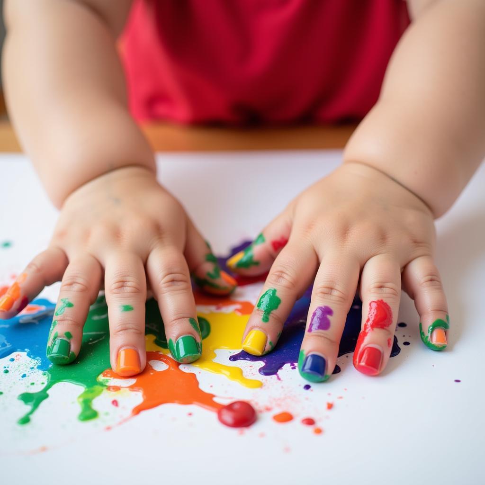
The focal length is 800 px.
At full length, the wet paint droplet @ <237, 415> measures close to 12 mm.
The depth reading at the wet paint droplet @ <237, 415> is 240 mm.
